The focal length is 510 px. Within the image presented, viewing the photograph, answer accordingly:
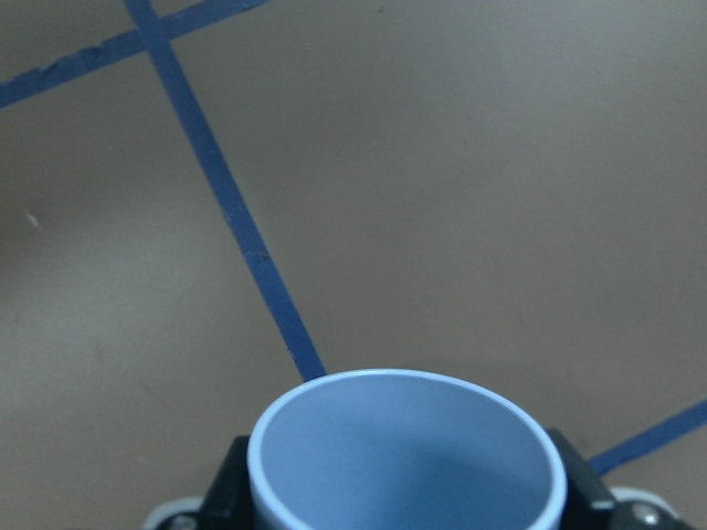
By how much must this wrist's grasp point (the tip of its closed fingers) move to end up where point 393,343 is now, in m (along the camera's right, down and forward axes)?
(0.004, -0.025, 0.056)

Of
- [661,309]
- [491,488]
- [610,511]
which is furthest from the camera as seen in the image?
[661,309]

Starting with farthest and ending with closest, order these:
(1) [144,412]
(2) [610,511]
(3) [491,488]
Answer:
(1) [144,412] → (3) [491,488] → (2) [610,511]

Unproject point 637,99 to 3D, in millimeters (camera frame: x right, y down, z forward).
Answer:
(127, -75, 230)

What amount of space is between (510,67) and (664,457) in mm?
185

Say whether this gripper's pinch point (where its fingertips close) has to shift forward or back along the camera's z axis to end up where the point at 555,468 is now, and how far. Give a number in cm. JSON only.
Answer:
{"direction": "back", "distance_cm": 2.8}

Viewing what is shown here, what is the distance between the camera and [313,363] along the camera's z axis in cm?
21.3

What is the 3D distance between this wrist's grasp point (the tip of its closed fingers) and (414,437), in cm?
0.8

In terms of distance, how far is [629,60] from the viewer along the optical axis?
230mm

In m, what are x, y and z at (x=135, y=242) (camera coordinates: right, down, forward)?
(-0.089, -0.010, 0.208)

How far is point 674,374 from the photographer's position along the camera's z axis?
0.747ft

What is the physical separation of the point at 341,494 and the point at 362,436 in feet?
0.059

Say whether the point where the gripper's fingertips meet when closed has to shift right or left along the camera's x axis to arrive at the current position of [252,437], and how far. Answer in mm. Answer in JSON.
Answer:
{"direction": "left", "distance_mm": 41}

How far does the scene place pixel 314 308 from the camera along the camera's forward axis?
21.4 cm

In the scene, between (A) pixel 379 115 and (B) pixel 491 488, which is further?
(A) pixel 379 115

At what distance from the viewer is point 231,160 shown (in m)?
0.213

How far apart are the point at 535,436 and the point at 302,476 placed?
2.66 inches

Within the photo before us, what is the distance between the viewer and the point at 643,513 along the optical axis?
10.3 cm

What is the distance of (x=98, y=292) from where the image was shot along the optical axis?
8.11 inches

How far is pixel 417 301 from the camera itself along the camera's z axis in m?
0.218

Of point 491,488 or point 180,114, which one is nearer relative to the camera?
point 491,488

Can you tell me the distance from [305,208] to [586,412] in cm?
15.0

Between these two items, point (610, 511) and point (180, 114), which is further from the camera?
point (180, 114)

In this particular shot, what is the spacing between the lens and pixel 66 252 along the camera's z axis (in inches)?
8.09

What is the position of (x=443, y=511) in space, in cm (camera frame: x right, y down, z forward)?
(2.7, 7.4, 15.5)

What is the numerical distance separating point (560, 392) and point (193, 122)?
0.194 meters

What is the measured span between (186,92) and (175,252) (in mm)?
66
